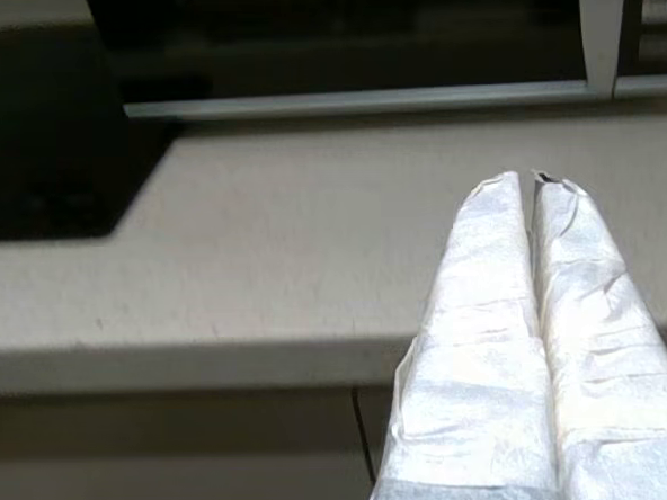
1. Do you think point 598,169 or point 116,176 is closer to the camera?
Point 598,169
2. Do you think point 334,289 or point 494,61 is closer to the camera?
Point 334,289
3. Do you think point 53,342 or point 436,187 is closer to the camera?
Point 53,342
